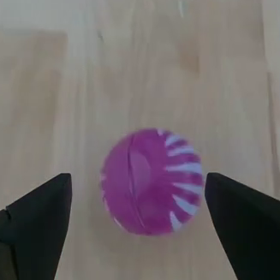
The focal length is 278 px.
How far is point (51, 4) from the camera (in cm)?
20.0
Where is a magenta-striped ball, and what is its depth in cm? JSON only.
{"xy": [151, 182], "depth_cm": 13.0}
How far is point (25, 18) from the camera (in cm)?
19.7
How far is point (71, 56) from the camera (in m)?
0.191
